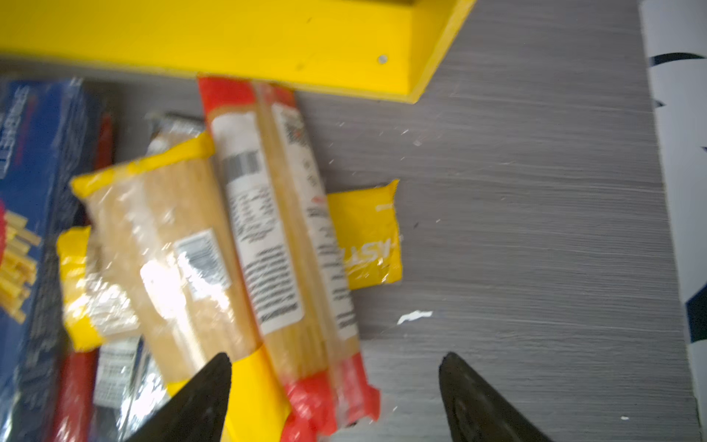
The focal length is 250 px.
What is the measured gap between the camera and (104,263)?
179 mm

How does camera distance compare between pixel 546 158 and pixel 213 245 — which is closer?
pixel 213 245

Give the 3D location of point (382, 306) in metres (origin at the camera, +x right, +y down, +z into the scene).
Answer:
(0.043, 0.076, 0.240)

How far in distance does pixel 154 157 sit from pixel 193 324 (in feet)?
0.34

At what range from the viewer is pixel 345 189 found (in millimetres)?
256

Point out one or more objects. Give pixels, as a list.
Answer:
- red-ended clear spaghetti bag [291, 237]

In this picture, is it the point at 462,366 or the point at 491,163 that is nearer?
the point at 462,366

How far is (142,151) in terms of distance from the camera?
25.1 centimetres

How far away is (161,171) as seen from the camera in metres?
0.16

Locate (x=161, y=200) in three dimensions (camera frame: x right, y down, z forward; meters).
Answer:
(-0.114, -0.014, 0.160)

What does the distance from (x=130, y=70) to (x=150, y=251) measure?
21.9cm

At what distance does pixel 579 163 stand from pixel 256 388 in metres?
0.37

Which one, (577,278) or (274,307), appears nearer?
(274,307)

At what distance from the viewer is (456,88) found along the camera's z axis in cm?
27.8

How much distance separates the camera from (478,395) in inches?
2.63

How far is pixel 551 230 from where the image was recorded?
0.852 ft

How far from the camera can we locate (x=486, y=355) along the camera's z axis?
0.24 m

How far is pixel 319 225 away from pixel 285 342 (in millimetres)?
78
